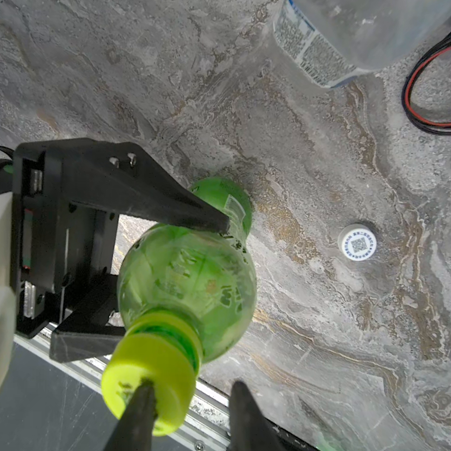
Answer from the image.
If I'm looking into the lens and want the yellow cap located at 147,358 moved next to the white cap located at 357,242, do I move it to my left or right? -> left
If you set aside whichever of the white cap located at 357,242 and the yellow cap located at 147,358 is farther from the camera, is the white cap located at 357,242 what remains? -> no
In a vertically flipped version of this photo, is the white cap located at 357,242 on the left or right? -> right
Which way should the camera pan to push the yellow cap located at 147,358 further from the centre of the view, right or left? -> right
